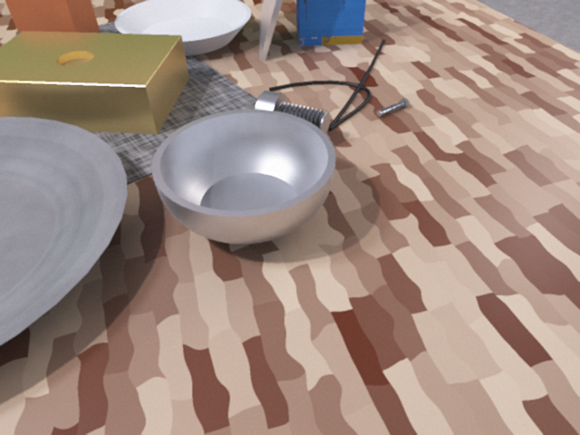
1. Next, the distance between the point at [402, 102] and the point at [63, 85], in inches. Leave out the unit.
11
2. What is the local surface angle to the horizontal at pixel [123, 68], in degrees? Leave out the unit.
0
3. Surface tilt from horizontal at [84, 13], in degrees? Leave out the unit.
90
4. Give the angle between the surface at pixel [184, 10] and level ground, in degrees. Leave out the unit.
47
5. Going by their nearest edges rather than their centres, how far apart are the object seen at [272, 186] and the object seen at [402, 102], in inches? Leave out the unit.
4
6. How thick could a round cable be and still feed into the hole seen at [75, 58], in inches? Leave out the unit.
1
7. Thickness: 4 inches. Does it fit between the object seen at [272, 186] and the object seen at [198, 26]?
yep
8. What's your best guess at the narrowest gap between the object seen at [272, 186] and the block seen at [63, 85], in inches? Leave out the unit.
3
